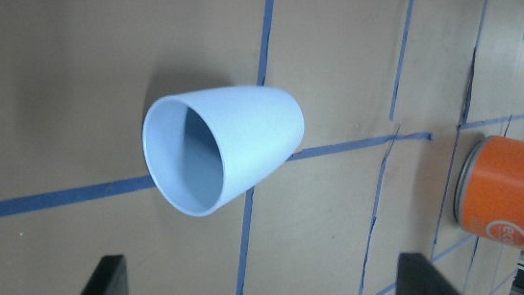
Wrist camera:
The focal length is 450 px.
How wide does the hand have to open to take the cup at (226, 154)? A rough figure will do. Say it as you would aloud.
seven centimetres
How long is the cup at (226, 154)? A rough figure will do. Say it as you would aloud.
eleven centimetres
